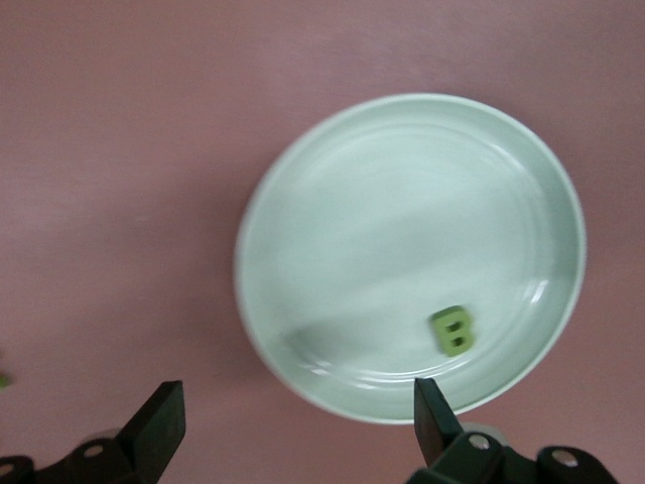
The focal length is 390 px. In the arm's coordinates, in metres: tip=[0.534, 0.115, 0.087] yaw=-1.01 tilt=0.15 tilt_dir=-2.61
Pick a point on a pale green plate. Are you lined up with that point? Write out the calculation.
Pale green plate: pixel (417, 206)
Going straight down, the gripper lands at: (306, 304)
Gap right in the image ≈ 0.067 m
Gap up in the image ≈ 0.062 m
Image right, in the arm's axes = (cos(yaw), sin(yaw)) = (cos(-1.01), sin(-1.01)) = (0.532, -0.847)
Image up, in the arm's axes = (-sin(yaw), cos(yaw)) = (0.847, 0.532)
Move = gap right · image right + gap up · image up = 0.067 · (0.532, -0.847) + 0.062 · (0.847, 0.532) = (0.088, -0.024) m
New position = tip + move = (0.534, 0.115) + (0.088, -0.024) = (0.622, 0.091) m
Distance to move = √(0.088² + (-0.024)²) = 0.091 m
Lined up (within 0.02 m)? 0.091 ≥ 0.02, so no
